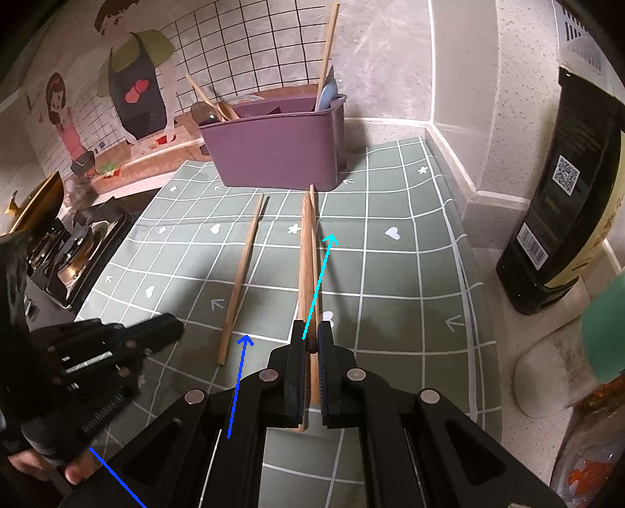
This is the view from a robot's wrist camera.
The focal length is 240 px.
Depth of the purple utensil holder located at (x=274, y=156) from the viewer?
26.5 centimetres.

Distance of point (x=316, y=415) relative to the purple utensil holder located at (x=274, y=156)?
26.6 centimetres.

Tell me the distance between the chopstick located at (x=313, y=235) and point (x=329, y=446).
18.0 centimetres.

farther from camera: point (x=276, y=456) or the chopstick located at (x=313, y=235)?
The chopstick located at (x=313, y=235).

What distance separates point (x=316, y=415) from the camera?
13.3 centimetres.

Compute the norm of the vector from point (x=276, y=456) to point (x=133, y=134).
62.1 centimetres.

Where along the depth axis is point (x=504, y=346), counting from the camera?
13.7 centimetres.

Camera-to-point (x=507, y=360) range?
12.9 centimetres.

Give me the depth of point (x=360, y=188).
28.1 centimetres.

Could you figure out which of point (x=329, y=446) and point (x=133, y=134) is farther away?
Point (x=133, y=134).

